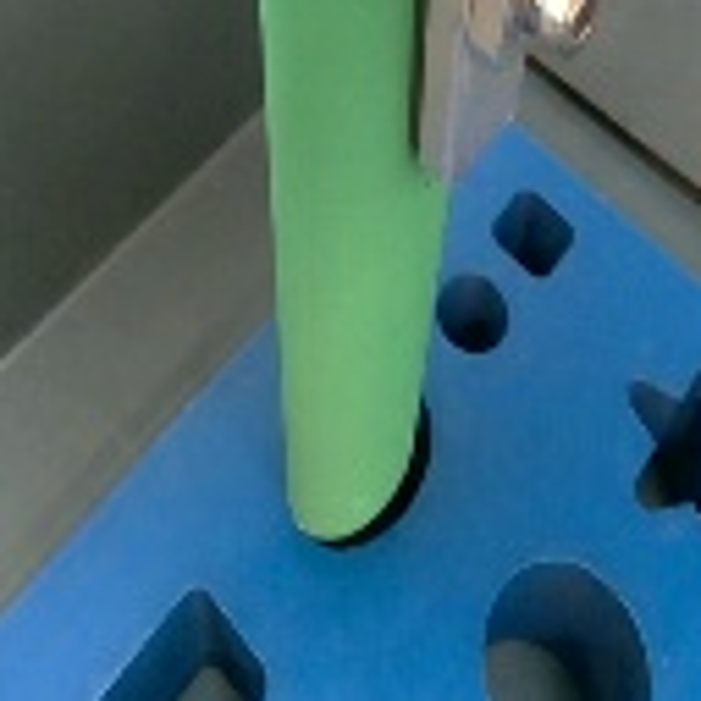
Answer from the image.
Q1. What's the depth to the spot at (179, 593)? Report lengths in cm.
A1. The camera is 22.5cm from the spot at (179, 593).

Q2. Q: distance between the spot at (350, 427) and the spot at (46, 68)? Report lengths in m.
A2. My estimate is 0.159m.

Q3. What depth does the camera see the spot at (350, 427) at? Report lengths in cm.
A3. I'd estimate 18.0cm.

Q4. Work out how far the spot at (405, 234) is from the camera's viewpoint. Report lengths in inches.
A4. Approximately 5.6in.

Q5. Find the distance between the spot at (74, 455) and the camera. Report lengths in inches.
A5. Close to 11.5in.

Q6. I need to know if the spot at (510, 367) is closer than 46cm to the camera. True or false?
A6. true

